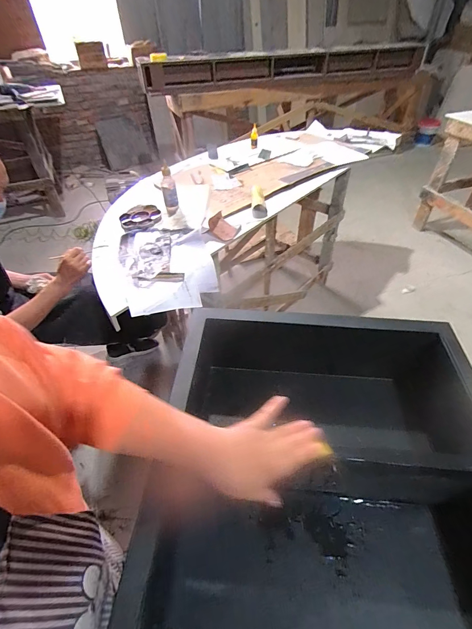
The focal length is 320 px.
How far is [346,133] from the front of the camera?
1.805 m

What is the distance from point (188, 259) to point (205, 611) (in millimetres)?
831

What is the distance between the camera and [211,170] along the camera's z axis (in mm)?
1442

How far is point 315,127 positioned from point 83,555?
2138 millimetres

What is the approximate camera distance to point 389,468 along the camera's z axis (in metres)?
0.465

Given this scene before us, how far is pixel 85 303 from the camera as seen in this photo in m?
1.323

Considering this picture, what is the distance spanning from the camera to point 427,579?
0.480 m

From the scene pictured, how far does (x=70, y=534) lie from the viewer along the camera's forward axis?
251 mm

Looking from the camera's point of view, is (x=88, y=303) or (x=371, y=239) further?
(x=371, y=239)

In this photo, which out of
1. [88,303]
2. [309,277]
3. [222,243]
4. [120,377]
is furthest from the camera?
[309,277]

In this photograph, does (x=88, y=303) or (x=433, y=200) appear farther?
(x=433, y=200)

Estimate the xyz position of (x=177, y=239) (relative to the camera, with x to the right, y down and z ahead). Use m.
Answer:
(-0.196, -0.251, 1.086)

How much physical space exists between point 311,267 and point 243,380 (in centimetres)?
155.9

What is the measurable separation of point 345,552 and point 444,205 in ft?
8.465

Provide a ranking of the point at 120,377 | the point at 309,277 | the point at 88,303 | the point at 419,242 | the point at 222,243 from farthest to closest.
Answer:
the point at 419,242, the point at 309,277, the point at 88,303, the point at 222,243, the point at 120,377

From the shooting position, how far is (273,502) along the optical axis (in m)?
0.442

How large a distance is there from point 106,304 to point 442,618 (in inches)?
35.47

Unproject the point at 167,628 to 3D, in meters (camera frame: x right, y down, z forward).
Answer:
(-0.093, 0.428, 0.440)

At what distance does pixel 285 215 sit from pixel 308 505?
2099 millimetres

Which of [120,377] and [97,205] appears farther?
[97,205]

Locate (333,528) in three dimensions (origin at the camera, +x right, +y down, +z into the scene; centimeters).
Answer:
(16.0, 35.1, 53.0)

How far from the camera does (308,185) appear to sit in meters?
1.390

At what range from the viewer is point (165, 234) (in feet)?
3.658
